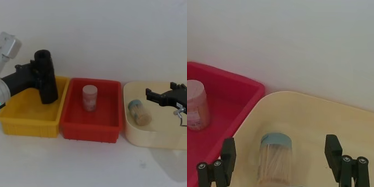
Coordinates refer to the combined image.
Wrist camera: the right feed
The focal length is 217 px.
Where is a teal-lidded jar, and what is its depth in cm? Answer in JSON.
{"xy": [275, 155], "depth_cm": 31.3}
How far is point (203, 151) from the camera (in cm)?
35.5
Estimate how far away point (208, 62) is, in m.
0.416
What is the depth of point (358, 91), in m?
0.325
